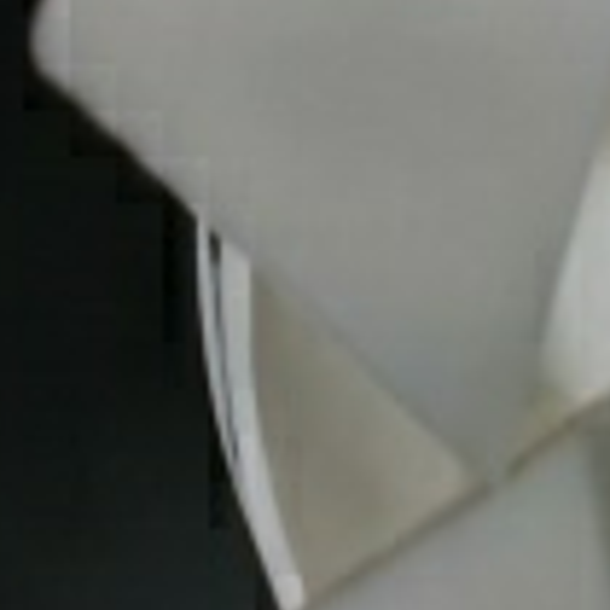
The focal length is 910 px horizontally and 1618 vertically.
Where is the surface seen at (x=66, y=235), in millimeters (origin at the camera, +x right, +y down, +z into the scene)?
(-36, -6, 145)

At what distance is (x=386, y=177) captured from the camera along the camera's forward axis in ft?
0.198

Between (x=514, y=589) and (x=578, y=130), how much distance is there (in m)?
0.019

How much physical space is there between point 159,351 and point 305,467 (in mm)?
25

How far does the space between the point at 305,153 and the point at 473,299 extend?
0.013 m

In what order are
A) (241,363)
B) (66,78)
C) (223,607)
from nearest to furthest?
(66,78) → (241,363) → (223,607)

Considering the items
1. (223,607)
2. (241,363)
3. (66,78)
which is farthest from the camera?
(223,607)

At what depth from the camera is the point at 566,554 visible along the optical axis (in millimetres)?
59

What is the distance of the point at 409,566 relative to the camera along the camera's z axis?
62 millimetres

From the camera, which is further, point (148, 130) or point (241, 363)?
point (241, 363)

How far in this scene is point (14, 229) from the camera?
144 millimetres

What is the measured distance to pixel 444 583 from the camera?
2.39 inches

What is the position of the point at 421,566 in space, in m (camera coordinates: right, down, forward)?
(0.008, 0.010, 0.061)

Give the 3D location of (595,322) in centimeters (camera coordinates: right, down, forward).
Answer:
(5.2, 0.2, 16.1)

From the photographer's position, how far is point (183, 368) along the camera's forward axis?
15.0cm

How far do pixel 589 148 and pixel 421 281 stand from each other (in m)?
0.014

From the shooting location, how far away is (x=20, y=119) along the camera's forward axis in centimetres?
14.3

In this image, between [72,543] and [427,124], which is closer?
[427,124]

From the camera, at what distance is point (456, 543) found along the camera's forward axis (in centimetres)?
6.1

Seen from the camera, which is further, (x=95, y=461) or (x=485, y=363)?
(x=95, y=461)

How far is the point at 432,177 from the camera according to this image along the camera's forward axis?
0.200 feet
